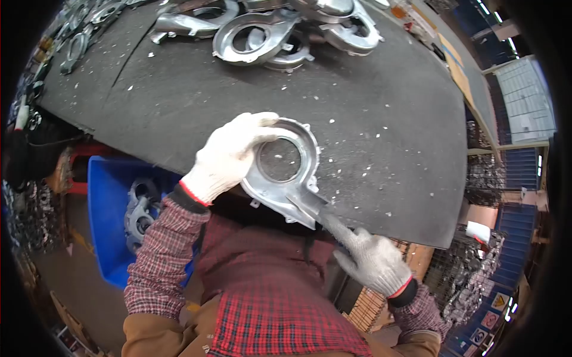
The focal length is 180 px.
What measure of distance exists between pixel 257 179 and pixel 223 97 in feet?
0.578

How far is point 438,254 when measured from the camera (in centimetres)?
124.7

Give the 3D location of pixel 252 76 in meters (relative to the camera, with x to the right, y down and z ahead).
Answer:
(-0.059, -0.211, 0.334)

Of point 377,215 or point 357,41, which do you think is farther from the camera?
point 377,215

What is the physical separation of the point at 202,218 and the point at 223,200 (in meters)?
0.253

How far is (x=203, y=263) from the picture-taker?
17.17 inches

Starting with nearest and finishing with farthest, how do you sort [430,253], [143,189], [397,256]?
1. [397,256]
2. [143,189]
3. [430,253]

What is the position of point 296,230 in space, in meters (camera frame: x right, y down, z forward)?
(0.043, 0.147, 0.503)

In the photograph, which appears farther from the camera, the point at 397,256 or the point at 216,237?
the point at 216,237

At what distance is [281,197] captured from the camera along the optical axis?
0.339 meters

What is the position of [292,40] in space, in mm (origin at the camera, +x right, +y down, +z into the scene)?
(25, -315, 332)

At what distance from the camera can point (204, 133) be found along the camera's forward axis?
1.044 feet

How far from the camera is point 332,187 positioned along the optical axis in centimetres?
36.3

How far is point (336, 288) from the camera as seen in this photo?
44.12 inches

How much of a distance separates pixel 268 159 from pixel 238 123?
0.089 metres

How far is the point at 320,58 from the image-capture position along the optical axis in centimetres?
35.8

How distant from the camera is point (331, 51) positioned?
0.364 metres

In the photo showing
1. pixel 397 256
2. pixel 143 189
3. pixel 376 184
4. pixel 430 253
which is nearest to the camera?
pixel 397 256

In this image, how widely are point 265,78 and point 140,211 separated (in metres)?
0.727

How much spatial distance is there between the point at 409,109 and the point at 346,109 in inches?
9.55

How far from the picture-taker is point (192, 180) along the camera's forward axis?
264 mm

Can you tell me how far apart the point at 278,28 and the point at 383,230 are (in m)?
0.528
